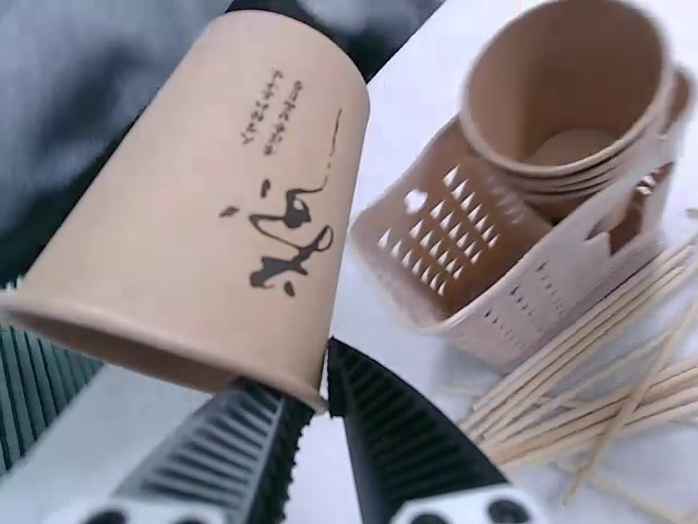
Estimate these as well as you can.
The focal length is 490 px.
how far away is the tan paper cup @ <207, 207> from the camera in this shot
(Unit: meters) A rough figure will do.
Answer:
0.11
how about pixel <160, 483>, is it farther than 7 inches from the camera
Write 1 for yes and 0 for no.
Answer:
0
